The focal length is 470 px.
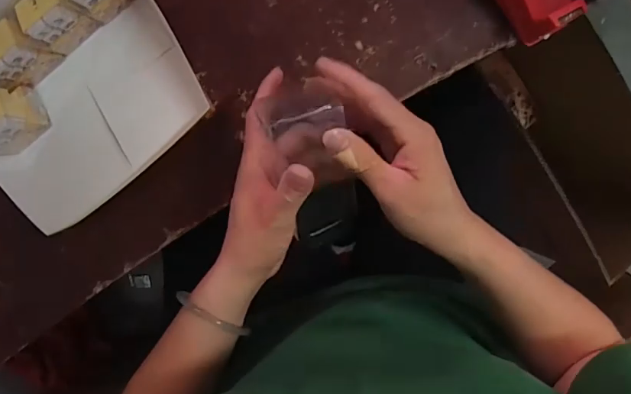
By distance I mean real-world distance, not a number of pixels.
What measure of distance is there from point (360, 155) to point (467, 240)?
0.321ft

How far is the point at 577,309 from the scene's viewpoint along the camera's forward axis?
0.346m

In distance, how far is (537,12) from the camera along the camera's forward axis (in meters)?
0.358

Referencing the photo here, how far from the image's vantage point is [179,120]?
42.0 centimetres

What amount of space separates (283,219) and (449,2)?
0.875 feet

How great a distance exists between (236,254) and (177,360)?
0.341 feet

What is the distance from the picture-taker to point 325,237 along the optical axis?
1.324ft

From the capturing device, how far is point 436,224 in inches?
12.12

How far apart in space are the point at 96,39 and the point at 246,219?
0.258 metres

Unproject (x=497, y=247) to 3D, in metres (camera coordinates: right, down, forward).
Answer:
(0.136, 0.037, 0.331)

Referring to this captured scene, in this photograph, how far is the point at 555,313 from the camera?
33.5 centimetres

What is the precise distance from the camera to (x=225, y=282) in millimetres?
335

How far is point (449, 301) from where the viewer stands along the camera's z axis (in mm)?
423

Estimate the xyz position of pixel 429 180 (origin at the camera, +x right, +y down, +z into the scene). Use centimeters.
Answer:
(7.4, -1.1, 30.2)

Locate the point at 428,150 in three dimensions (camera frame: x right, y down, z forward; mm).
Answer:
(74, -31, 303)

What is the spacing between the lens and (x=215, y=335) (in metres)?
0.353
